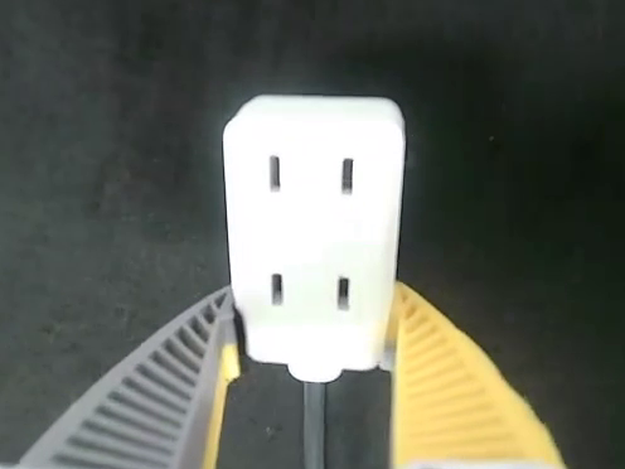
In camera coordinates, point (291, 72) has a depth of 13.1 cm.
From the look of it, point (238, 260) is 11.3 cm from the camera.
The depth of the socket at (314, 209) is 10.7 cm.
Along the camera's viewing axis, point (227, 19) is 13.0 cm out.
Between point (190, 420) and the socket at (314, 209), the distance is 4.2 cm.
Measured point to point, point (582, 112) and point (227, 19) are 8.1 cm apart.
